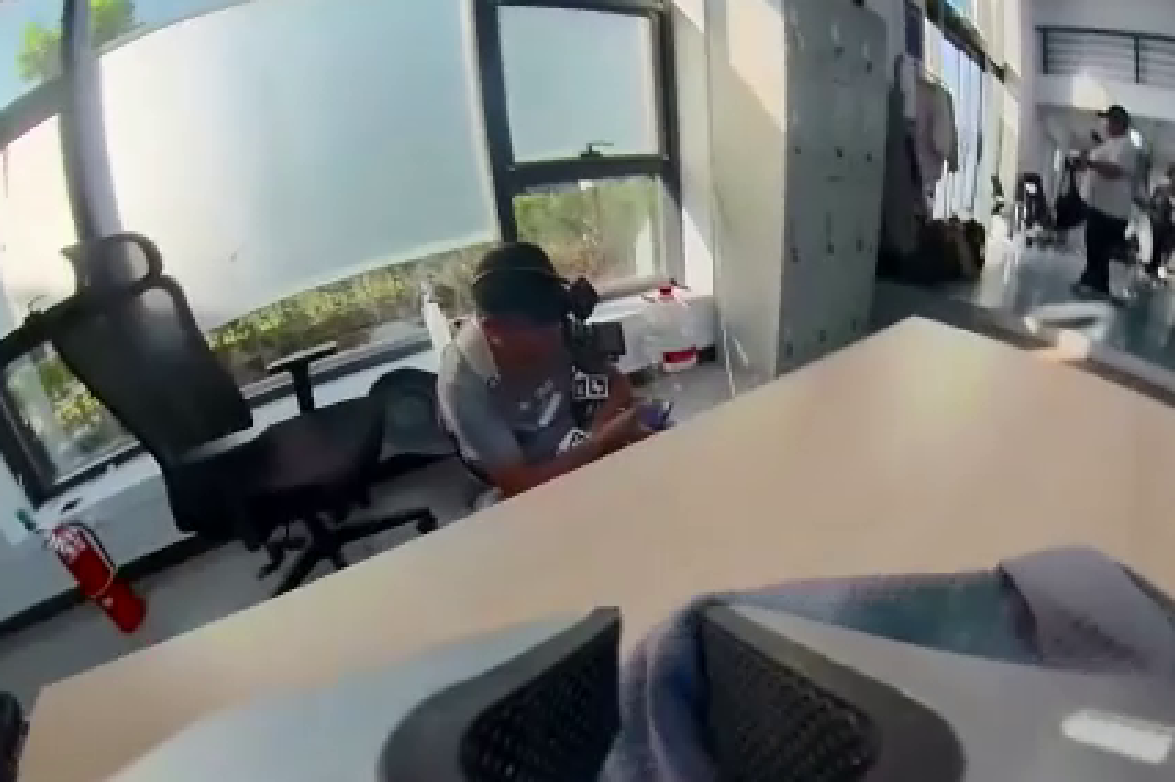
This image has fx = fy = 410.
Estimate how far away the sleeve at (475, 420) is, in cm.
95.8
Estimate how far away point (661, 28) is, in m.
1.574
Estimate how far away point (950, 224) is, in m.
2.485
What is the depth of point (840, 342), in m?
2.116
